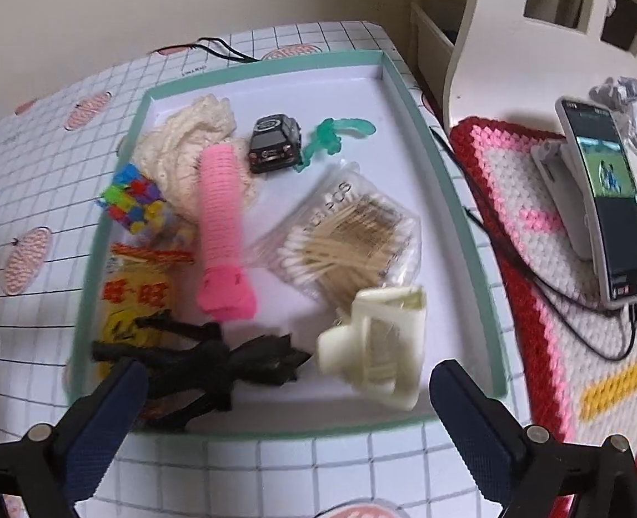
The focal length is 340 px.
Of the tray seen at <446, 202> and the black clip seen at <218, 357>, the one nearer the lens is the black clip.
From where the picture was taken, the surface at <231, 358> is about 15.1 centimeters away.
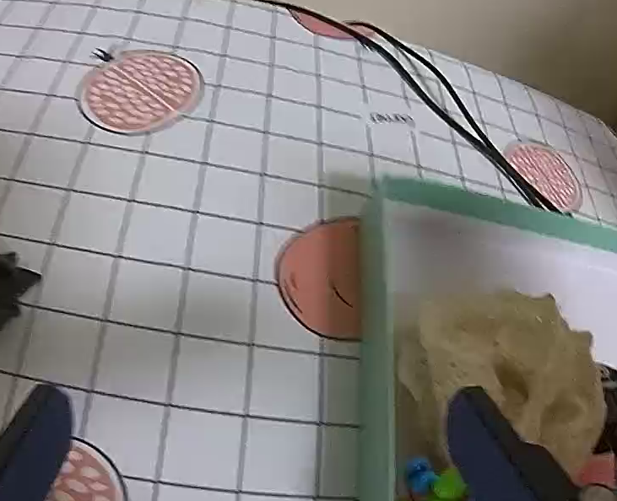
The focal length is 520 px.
Of the bench seen at <175, 196> and the surface at <12, 225>, the one nearer the lens is the surface at <12, 225>.
From where the picture was taken, the surface at <12, 272> is about 16.2 centimeters away.
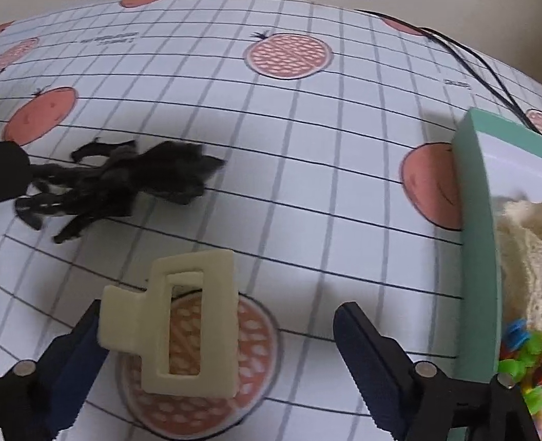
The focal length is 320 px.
Of the cream hair clip seen at <184, 330> and the surface at <337, 106>, the one nearer the lens is the cream hair clip seen at <184, 330>.
From where the picture was taken, the surface at <74, 127> is about 17.6 centimeters away.
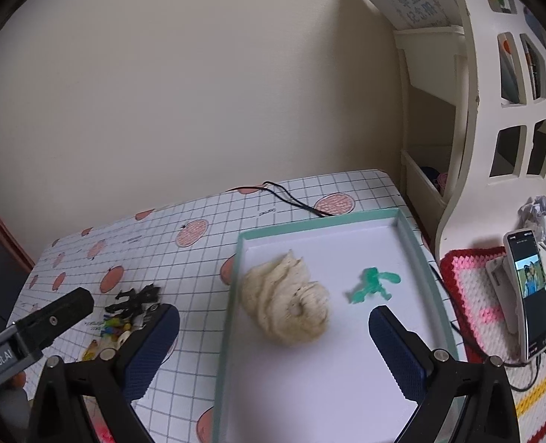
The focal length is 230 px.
Of the surface at <246, 262> and the tray seen at <413, 248>, the one nearer the lens is the tray seen at <413, 248>.
From where the picture was taken, the surface at <243, 308> is about 26.1 centimeters away.
